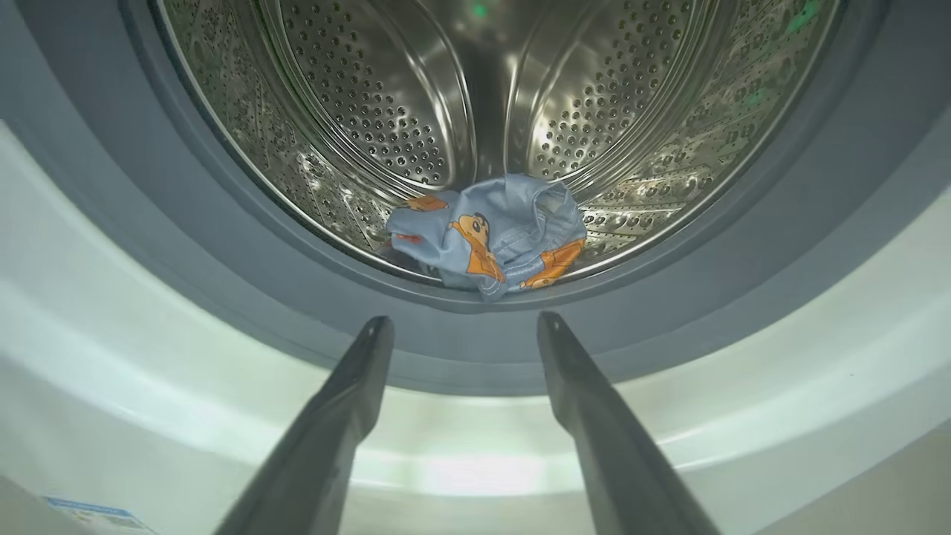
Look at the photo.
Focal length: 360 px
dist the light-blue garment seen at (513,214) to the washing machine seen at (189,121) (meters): 0.167
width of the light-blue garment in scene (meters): 0.074
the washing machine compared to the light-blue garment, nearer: washing machine
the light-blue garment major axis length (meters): 0.108
